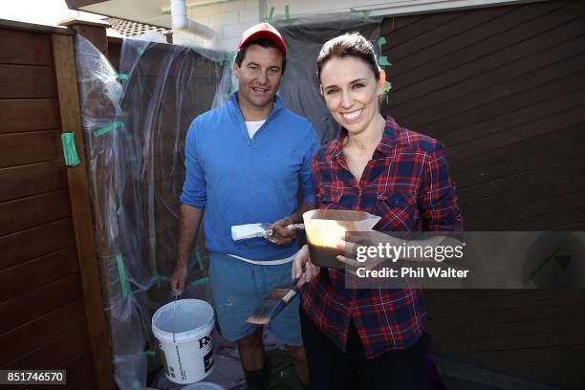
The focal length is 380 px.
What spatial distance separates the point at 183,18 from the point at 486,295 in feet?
12.5

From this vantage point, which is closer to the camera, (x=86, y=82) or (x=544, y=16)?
(x=86, y=82)

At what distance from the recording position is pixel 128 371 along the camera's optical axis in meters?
2.59

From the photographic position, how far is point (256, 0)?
3.64 meters

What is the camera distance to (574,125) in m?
2.79

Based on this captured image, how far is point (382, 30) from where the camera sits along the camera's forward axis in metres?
3.25

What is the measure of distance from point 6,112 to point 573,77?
3593 millimetres

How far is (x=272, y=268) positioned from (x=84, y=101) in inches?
59.3

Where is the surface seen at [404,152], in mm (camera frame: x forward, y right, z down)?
(1412, 421, -159)

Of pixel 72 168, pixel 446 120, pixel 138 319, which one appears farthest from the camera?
pixel 446 120

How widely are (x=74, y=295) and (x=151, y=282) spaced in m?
0.64

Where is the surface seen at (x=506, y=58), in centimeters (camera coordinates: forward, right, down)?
(290, 164, -105)

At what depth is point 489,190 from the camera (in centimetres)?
313

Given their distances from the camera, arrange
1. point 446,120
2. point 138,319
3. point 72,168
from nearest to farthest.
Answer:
1. point 72,168
2. point 138,319
3. point 446,120

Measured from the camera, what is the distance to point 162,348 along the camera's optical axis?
2484mm

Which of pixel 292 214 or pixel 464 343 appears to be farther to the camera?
pixel 464 343

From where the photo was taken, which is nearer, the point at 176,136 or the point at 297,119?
the point at 297,119

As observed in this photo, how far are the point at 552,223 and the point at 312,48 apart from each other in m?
2.44

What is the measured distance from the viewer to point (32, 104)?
199 cm

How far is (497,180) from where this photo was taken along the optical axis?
10.1 ft

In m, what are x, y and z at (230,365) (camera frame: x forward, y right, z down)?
(3.24, -0.53, 1.47)

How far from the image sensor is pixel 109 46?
8.24ft

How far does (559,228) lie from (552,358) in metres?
1.13
